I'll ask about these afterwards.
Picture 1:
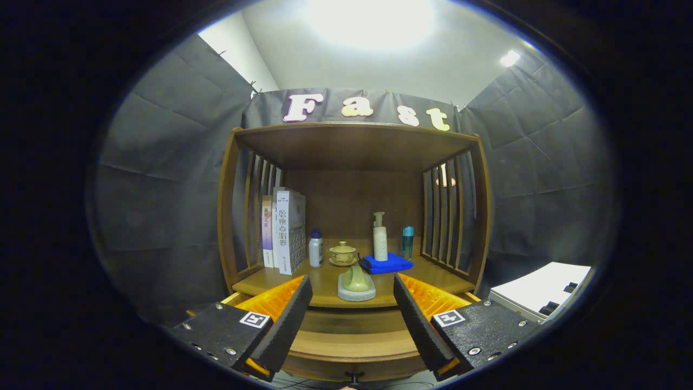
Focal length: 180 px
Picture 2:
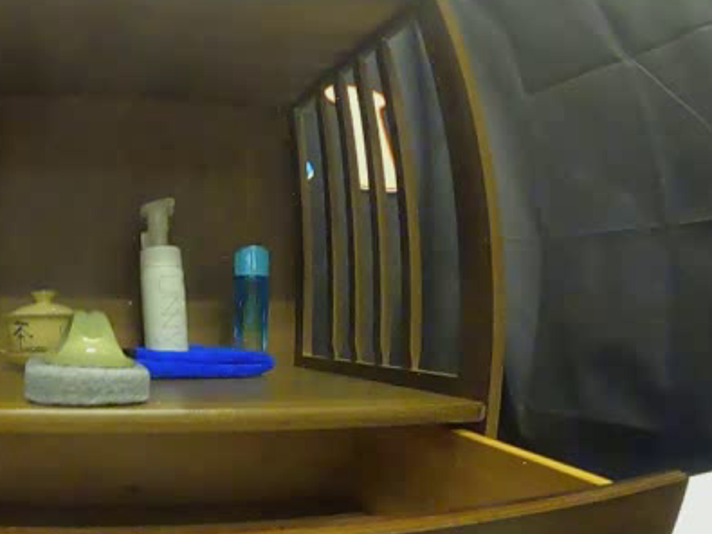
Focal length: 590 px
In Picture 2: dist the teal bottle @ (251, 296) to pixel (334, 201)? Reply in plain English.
~152 millimetres
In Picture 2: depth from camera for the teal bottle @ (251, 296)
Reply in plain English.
Around 603 millimetres.
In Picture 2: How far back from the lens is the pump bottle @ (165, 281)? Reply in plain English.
Close to 569 millimetres.
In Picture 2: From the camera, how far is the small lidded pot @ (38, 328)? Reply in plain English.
About 469 millimetres.
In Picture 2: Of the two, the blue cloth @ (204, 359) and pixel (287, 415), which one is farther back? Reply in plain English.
The blue cloth @ (204, 359), by depth.
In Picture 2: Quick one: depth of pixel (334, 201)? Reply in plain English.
It's about 648 millimetres away.
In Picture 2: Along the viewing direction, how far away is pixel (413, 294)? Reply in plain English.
Depth: 505 millimetres.
